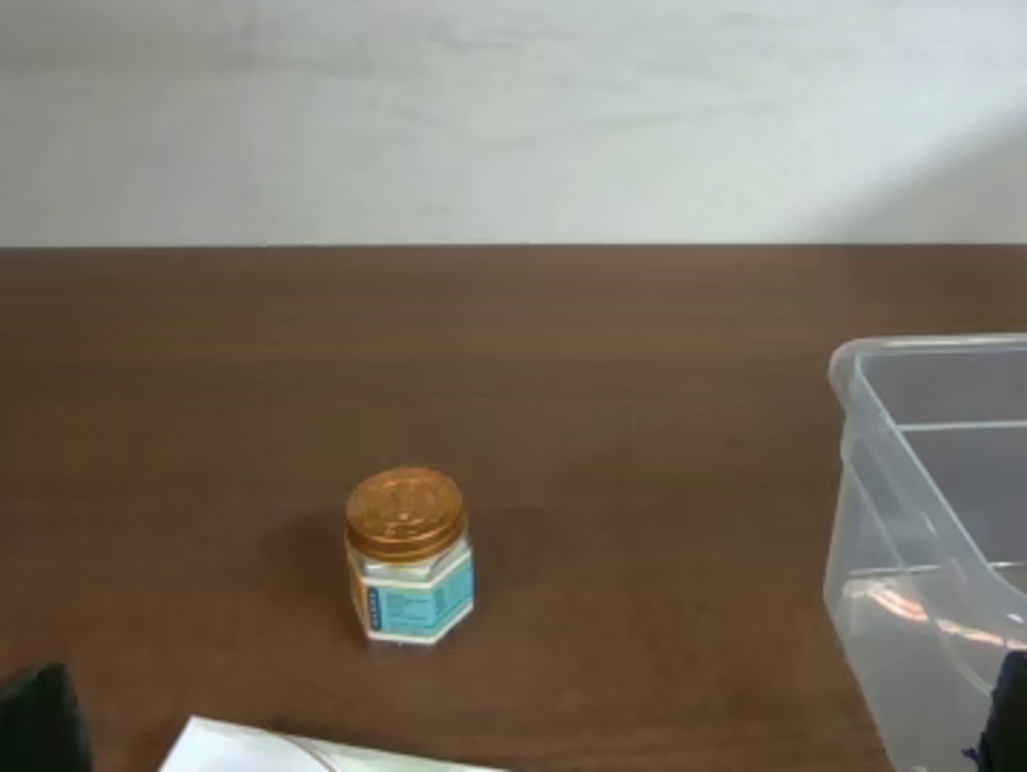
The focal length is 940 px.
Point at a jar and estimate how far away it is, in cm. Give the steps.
Location: (405, 509)
Endpoints: (410, 469), (410, 644)
Size in the image = 644 − 469 = 175 px
True size ≈ 6.0 cm
Distance from the camera = focal length × true size ÷ size in the image = 940 × 6.0 ÷ 175 = 32.2 cm
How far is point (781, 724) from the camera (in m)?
0.296
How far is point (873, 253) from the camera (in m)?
0.622
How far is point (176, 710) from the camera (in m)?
0.298
